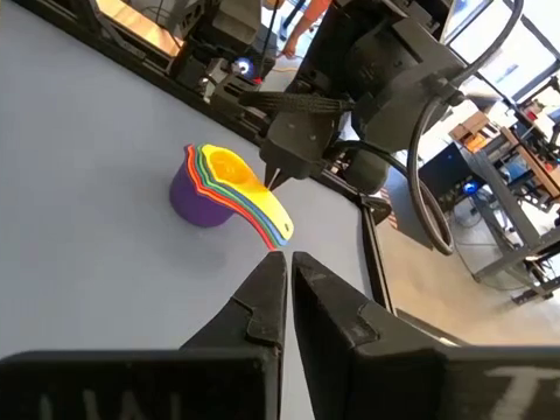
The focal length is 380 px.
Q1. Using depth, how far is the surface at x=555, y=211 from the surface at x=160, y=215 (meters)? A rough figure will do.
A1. 4.1 metres

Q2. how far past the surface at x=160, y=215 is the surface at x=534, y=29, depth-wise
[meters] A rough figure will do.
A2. 4.1 metres

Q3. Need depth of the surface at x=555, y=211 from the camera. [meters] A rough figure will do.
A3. 3.6 metres

